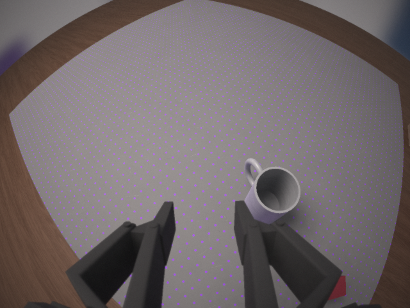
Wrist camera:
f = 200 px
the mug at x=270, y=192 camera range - 33.1 centimeters
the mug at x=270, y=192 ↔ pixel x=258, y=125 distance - 14.9 centimeters
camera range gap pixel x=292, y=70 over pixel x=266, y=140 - 12.4 centimeters
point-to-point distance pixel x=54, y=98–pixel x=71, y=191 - 35.8 centimeters
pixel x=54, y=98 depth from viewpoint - 49.1 centimeters
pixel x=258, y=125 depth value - 40.9 centimeters
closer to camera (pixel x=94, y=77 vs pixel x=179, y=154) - pixel x=179, y=154
